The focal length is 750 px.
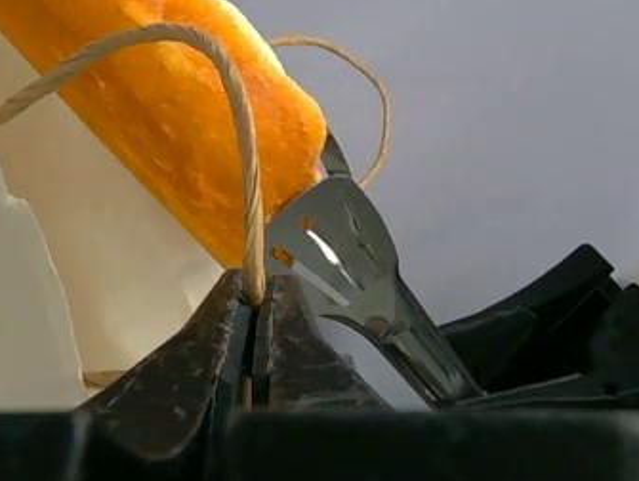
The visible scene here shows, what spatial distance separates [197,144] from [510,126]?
2.072 ft

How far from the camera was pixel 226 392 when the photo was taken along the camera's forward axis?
0.288 ft

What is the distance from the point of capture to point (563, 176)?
0.78 m

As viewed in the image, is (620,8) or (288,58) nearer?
(620,8)

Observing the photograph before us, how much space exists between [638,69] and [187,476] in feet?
2.46

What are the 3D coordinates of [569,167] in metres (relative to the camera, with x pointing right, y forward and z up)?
(0.255, 0.771, 0.075)

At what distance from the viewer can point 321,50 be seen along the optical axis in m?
0.83

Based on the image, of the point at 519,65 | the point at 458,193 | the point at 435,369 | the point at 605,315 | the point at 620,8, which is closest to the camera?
the point at 435,369

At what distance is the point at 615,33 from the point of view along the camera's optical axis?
0.71 m

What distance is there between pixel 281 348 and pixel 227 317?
0.054 ft

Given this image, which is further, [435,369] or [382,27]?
[382,27]

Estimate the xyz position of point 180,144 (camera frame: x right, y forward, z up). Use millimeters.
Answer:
(-37, 197, 26)

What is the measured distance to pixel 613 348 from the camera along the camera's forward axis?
39.3 centimetres

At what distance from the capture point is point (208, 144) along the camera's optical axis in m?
0.20

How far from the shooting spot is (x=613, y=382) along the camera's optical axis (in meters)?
0.38

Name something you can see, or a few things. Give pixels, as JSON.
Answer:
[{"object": "cord handle", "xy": [212, 56]}]

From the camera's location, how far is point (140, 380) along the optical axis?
0.296 feet

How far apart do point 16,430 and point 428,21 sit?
0.78 metres
